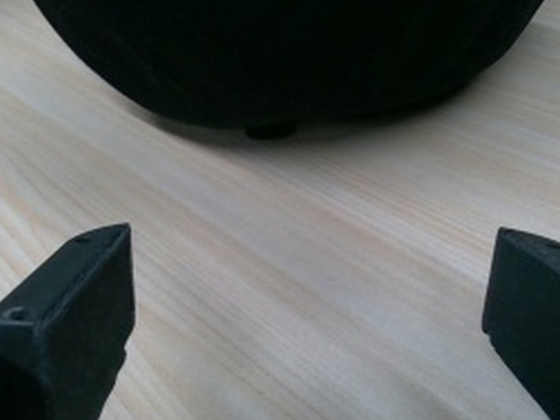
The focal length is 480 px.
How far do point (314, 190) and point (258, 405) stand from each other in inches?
2.96

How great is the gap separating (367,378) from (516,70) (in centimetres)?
14.8

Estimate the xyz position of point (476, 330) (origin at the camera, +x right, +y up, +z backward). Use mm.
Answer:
(52, -32, -129)

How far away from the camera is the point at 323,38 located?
140 mm

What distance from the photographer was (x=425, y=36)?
0.149 metres

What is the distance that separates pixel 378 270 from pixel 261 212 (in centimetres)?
4.4

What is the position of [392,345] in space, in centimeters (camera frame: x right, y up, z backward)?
(3.0, -3.6, -12.8)

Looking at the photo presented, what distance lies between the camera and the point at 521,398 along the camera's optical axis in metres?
0.117

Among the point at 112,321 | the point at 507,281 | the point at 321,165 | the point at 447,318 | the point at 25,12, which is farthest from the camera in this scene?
the point at 25,12

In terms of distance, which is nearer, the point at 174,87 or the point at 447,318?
the point at 447,318

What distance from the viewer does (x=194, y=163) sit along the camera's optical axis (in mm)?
183

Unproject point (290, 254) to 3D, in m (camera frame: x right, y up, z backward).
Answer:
(0.003, -0.014, -0.151)

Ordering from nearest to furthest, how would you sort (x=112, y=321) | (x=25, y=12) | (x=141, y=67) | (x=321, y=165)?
(x=112, y=321)
(x=141, y=67)
(x=321, y=165)
(x=25, y=12)

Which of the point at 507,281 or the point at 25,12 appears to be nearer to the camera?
the point at 507,281

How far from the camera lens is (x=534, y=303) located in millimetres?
84

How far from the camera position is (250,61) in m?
0.142

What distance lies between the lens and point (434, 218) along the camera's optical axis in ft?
0.508

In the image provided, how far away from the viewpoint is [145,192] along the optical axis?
175 mm

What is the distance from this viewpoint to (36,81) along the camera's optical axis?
0.768ft

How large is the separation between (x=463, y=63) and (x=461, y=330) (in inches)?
3.64

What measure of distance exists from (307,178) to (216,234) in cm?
3.8

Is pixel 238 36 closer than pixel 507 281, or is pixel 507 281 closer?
pixel 507 281

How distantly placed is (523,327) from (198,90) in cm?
11.4
